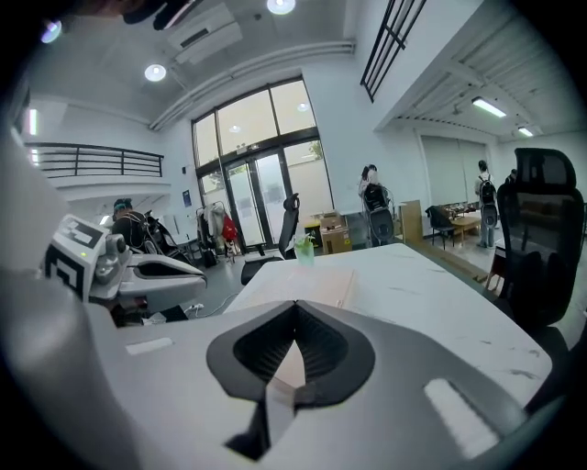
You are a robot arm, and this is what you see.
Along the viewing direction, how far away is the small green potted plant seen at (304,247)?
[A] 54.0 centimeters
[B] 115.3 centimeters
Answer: A
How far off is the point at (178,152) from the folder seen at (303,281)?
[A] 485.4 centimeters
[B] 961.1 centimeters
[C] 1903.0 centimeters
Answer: A
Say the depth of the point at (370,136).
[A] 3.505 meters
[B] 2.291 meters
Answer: B
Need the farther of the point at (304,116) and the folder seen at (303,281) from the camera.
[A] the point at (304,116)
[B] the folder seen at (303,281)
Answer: A
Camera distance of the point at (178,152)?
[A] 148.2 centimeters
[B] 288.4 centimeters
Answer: B
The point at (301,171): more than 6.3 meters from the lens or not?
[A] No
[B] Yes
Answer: A
